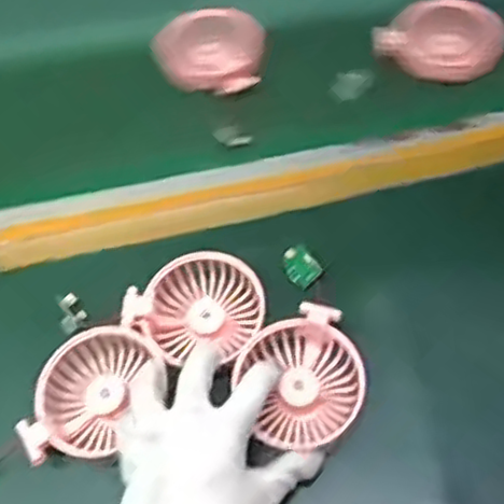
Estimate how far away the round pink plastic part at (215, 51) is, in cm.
68.4
